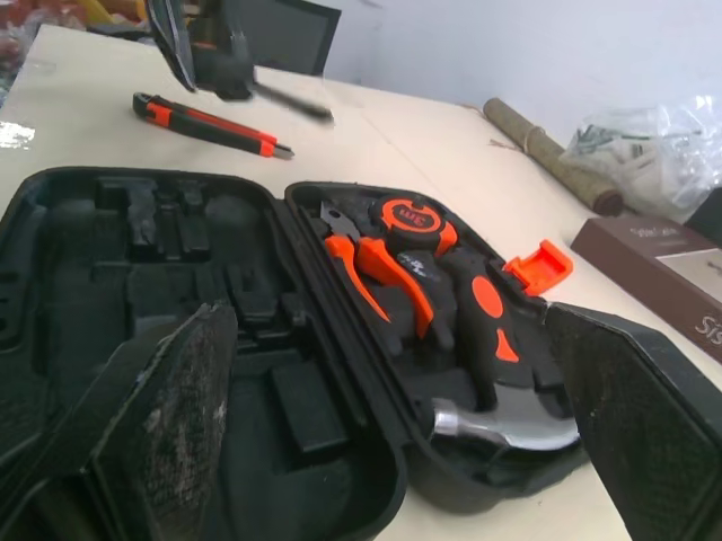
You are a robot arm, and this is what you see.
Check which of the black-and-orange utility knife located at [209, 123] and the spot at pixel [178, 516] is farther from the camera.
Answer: The black-and-orange utility knife located at [209, 123]
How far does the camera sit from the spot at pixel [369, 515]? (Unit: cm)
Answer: 15.7 cm
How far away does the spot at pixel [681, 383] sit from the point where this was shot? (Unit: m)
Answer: 0.061 m
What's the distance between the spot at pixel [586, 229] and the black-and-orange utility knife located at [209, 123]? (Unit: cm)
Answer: 39.3 cm
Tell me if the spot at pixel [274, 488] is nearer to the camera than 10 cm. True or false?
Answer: False
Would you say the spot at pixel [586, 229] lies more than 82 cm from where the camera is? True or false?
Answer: False
